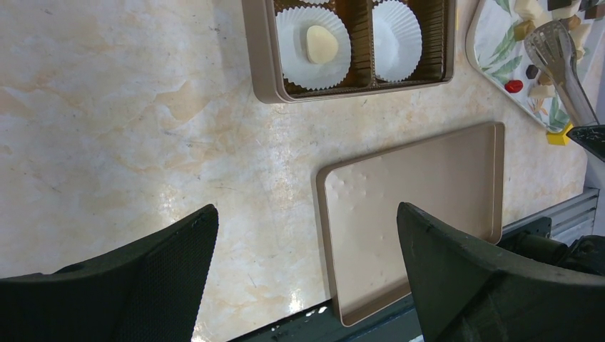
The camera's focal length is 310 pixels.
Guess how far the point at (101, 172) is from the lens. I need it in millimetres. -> ~238 mm
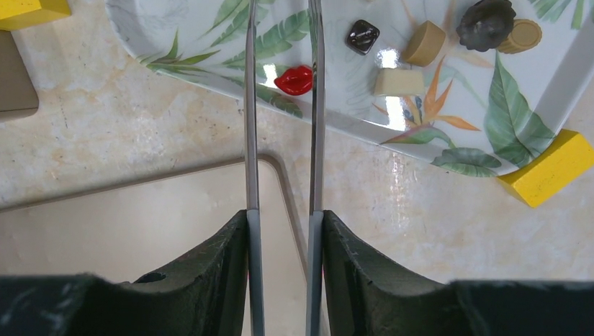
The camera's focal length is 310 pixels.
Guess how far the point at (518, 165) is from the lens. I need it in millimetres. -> ~209 mm
